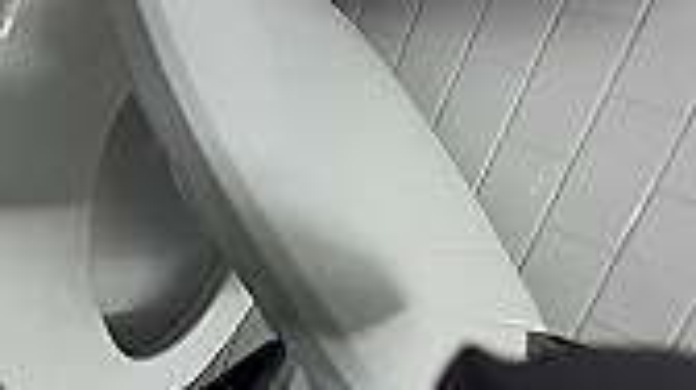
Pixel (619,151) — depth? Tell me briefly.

Seen from the camera, pixel (619,151) lies at a depth of 35.6 centimeters.

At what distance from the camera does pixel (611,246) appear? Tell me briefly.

Relative to the camera, pixel (611,246) sits at a depth of 35.7 centimeters.

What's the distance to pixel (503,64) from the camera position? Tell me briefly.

Along the camera's viewing axis, pixel (503,64) is 38.6 centimeters out.

